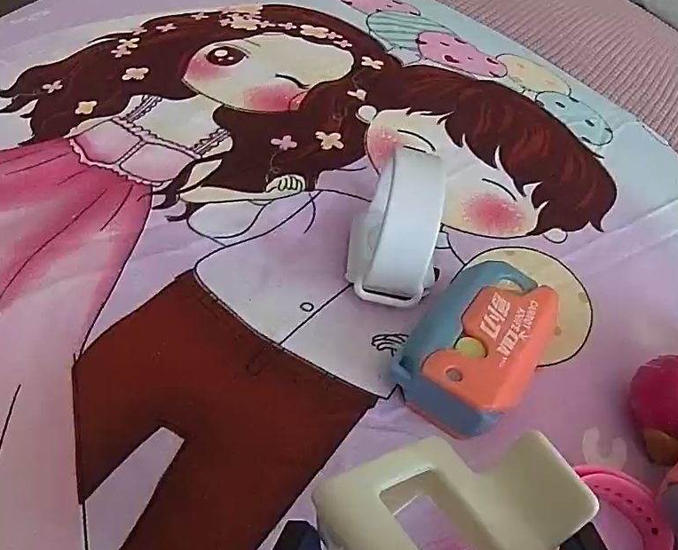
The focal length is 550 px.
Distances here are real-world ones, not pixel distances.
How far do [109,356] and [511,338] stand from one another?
0.433 feet

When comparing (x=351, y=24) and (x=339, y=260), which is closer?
(x=339, y=260)

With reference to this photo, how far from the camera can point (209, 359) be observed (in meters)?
0.17

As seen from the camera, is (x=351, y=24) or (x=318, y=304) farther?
(x=351, y=24)

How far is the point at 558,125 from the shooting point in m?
0.31

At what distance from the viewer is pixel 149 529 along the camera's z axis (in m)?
0.13

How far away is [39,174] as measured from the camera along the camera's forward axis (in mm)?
206

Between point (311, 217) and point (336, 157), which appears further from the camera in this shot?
point (336, 157)

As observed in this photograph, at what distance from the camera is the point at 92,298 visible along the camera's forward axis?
172 mm

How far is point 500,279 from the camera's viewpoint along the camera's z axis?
0.20m

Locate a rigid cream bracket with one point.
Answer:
(465, 549)

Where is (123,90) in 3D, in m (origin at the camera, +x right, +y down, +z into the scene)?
(-0.109, -0.095, 0.248)

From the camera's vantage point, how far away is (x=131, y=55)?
0.874 ft

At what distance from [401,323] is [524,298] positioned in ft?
0.15

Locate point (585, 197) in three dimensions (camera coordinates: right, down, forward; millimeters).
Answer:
(127, -46, 267)

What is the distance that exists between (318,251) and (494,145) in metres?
0.12

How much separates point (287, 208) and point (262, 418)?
9.3 cm

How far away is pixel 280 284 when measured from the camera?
195 mm
